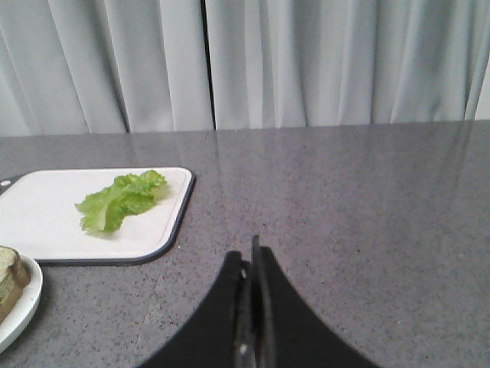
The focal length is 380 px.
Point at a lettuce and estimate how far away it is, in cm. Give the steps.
Location: (122, 201)
Edge pixels: (81, 225), (162, 175)
Size in pixels = √((162 - 81)² + (225 - 175)²) = 95 px
Real size ≈ 13.8 cm
Depth = focal length × real size / size in pixels = 380 × 13.8 / 95 = 55.2 cm
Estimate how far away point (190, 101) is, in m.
0.796
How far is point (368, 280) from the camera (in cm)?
41.6
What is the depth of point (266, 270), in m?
0.097
